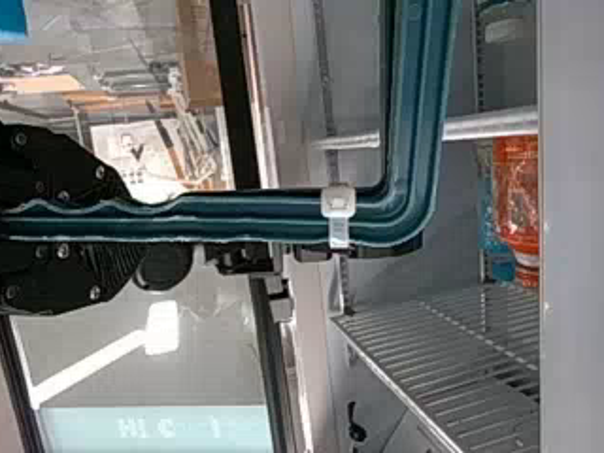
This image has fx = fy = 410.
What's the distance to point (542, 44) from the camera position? It's 16.9 centimetres away.
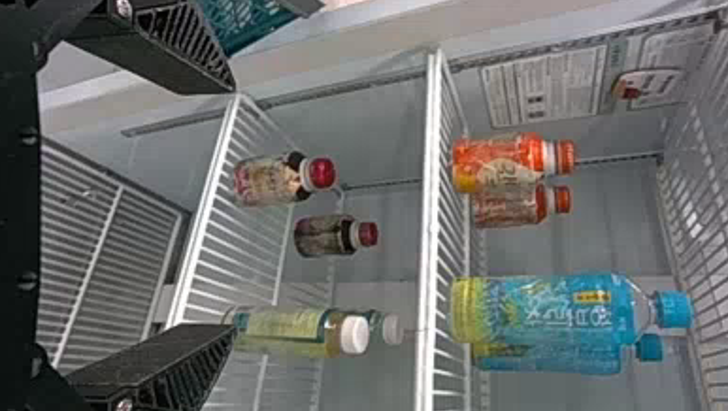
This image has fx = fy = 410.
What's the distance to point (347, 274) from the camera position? It's 77.7 centimetres away.
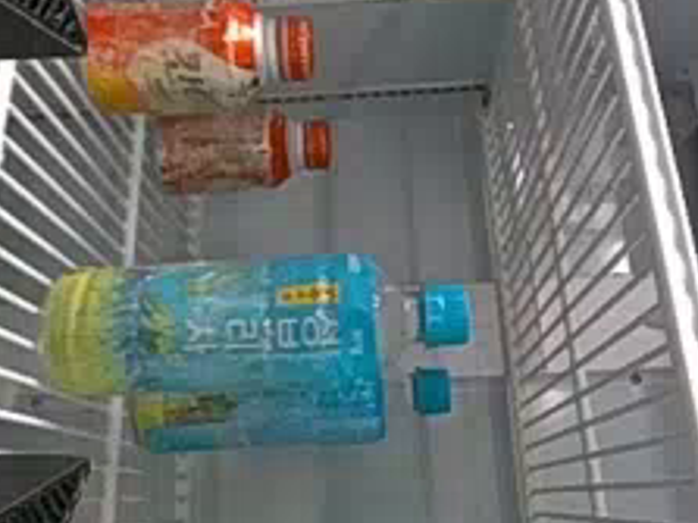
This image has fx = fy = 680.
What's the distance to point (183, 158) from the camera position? It's 49.4 centimetres away.
